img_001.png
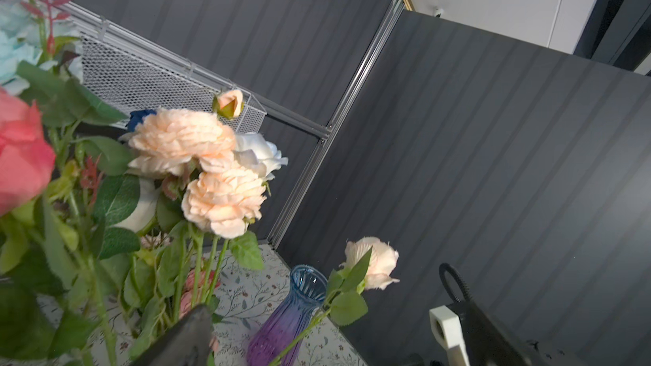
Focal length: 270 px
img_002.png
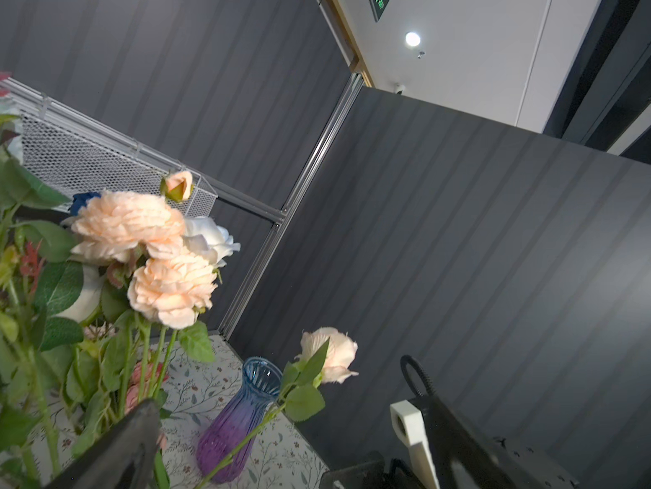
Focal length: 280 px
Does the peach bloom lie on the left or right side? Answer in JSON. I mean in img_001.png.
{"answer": "left"}
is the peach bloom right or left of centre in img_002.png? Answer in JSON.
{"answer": "left"}
